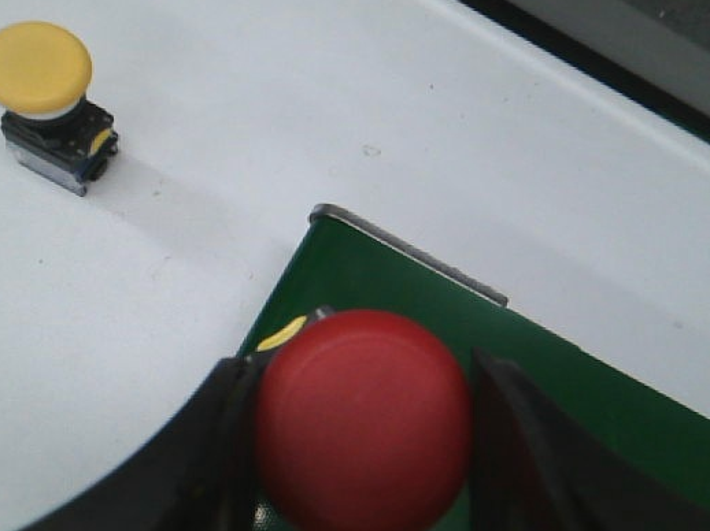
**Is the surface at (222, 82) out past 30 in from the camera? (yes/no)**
No.

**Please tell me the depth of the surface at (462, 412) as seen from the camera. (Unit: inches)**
About 5 in.

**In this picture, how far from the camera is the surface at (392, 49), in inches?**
About 14 in.

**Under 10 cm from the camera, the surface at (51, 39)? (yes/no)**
No.

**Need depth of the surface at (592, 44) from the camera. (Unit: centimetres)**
About 38 cm.

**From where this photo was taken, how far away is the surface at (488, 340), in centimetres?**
About 25 cm.

